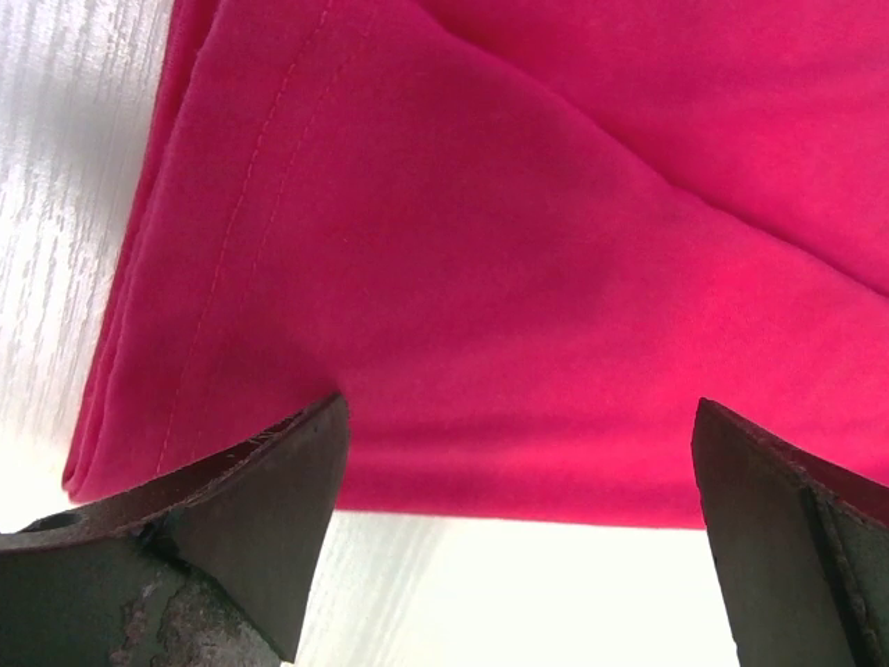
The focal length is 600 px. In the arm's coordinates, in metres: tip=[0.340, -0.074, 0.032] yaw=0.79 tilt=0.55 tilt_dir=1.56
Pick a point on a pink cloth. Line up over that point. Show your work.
Pink cloth: at (531, 218)
Going straight down, the gripper lands at: (484, 363)
Error right in the picture: about 0.013 m
Error up in the picture: about 0.041 m
Picture right, in the arm's axes = (cos(yaw), sin(yaw)) = (cos(0.79), sin(0.79)) = (0.704, 0.710)
Picture up, in the arm's axes = (-sin(yaw), cos(yaw)) = (-0.710, 0.704)
Move = error right * picture right + error up * picture up = 0.013 * (0.704, 0.710) + 0.041 * (-0.710, 0.704) = (-0.020, 0.038) m
Target = tip + move = (0.340, -0.074) + (-0.020, 0.038) = (0.320, -0.036) m
Distance to move = sqrt((-0.020)^2 + 0.038^2) = 0.043 m
Lined up before moving (within 0.02 m)? 0.043 >= 0.02, so no
